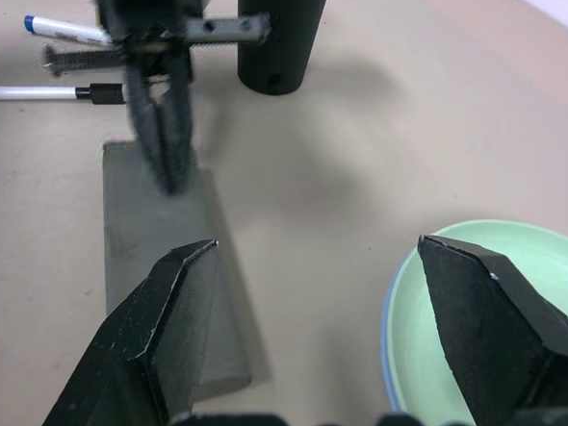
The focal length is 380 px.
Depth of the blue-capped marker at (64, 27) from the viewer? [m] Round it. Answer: 0.30
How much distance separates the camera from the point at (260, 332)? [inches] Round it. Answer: 7
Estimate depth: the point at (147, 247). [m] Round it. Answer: 0.18
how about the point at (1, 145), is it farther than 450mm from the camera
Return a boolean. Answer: False
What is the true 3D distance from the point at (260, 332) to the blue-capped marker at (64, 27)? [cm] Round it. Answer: 29
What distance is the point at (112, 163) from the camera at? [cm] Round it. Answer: 21
